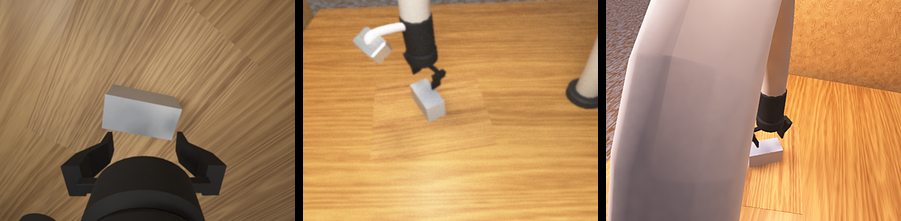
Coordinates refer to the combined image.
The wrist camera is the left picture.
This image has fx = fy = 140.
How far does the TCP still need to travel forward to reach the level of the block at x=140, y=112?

approx. 33 millimeters

